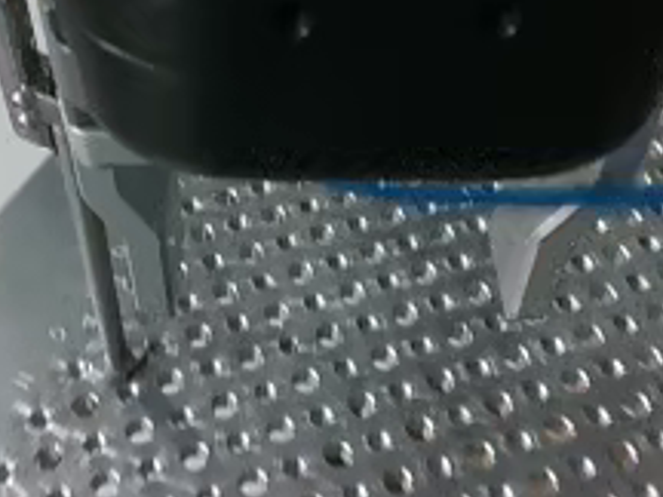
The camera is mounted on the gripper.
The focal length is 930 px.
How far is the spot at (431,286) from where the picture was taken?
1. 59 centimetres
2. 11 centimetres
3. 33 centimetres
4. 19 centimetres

3

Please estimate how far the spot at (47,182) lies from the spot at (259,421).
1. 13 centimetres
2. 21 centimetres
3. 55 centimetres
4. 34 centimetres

1

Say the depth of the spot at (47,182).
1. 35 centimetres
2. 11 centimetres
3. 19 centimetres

1

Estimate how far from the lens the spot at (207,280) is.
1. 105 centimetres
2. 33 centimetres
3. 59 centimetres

2

